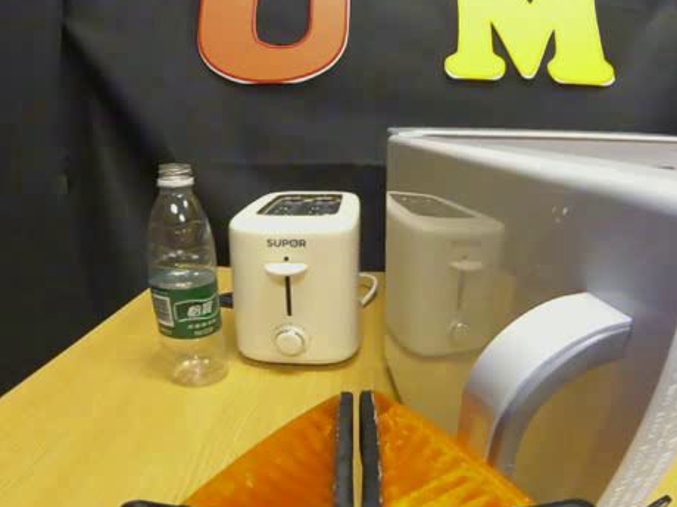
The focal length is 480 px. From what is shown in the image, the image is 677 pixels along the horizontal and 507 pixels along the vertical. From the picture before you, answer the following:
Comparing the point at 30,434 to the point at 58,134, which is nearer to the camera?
the point at 30,434

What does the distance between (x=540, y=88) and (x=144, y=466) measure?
0.850m

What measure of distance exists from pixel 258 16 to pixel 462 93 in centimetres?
39.1

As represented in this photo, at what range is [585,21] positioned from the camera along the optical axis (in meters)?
0.702

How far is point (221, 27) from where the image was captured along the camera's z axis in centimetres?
69.7

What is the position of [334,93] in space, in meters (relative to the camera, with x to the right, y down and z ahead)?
(-0.008, -0.304, 0.745)

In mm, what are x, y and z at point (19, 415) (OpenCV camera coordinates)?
(-257, 160, 298)

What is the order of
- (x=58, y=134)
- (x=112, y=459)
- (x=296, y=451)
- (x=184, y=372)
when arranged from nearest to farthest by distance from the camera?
(x=296, y=451), (x=112, y=459), (x=184, y=372), (x=58, y=134)

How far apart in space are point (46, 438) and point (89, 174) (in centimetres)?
59.2

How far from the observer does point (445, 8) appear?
2.330ft

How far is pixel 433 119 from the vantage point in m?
0.763

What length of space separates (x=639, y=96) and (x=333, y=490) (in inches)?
37.45

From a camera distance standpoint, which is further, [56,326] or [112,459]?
[56,326]

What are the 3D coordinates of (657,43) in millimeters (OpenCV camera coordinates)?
(642, -457, 694)

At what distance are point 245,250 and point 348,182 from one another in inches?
15.95

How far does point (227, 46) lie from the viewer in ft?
2.320

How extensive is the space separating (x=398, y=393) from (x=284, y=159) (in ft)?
1.674

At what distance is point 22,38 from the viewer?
0.556 meters

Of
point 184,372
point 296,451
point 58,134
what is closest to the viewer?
point 296,451

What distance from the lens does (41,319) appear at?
696 millimetres

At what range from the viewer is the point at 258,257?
0.409m

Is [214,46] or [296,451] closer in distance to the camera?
[296,451]

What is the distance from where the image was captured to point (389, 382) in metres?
0.410
